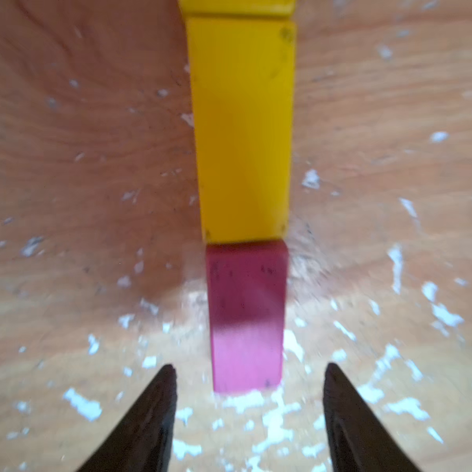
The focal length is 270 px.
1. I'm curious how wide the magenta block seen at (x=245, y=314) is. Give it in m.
About 0.028 metres
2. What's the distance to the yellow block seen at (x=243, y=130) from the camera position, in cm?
About 8.0 centimetres
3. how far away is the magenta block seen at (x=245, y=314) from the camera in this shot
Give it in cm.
About 9.7 centimetres
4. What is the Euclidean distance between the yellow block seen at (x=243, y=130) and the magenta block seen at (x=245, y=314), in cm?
About 6.0 centimetres
